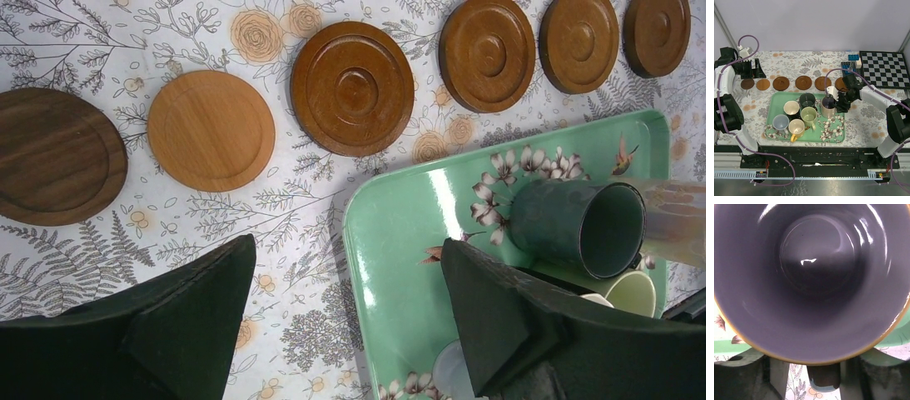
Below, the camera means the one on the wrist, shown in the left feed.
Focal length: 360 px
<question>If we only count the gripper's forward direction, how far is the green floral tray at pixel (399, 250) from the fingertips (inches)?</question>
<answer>4.2 inches</answer>
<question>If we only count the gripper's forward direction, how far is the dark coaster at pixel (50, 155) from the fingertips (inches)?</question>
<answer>3.7 inches</answer>
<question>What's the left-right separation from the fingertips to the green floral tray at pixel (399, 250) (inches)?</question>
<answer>right by 1.8 inches</answer>
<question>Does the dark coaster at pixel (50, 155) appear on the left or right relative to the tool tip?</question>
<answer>left</answer>
